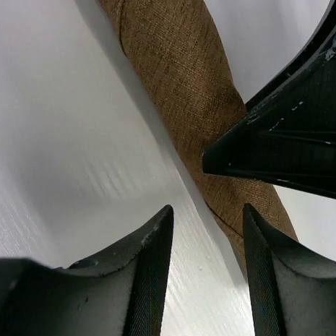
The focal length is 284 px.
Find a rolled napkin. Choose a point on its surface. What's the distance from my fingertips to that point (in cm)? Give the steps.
Where the fingertips would meet: at (205, 210), depth ≈ 14.9 cm
Rolled napkin: at (183, 65), depth ≈ 14.9 cm
Ahead = object depth - fingertip depth = 14.9 - 14.9 = 0.0 cm
Right of the fingertips ≈ -1.2 cm
Down from the fingertips ≈ -7.6 cm
Straight-line distance = sqrt(ahead^2 + right^2 + down^2) = sqrt(0.0^2 + (-1.2)^2 + (-7.6)^2) = 7.7 cm
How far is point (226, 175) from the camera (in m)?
0.146
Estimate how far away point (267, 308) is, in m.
0.081
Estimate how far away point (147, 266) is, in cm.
8.5
